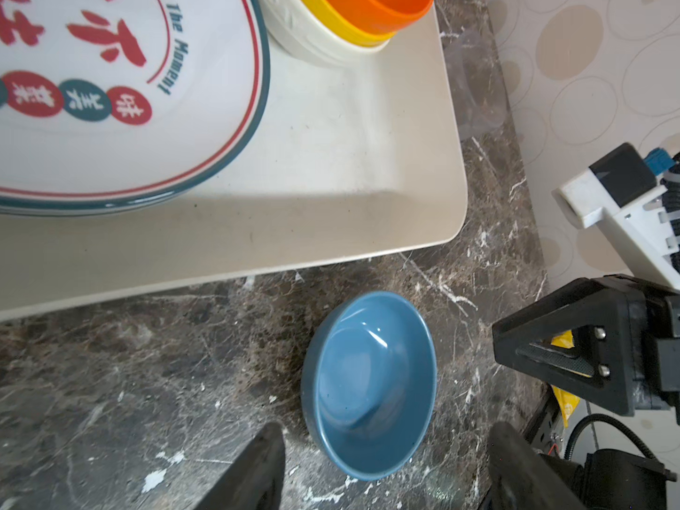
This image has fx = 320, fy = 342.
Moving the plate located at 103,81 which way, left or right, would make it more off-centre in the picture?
left

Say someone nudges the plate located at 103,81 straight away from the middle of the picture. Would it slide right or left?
left

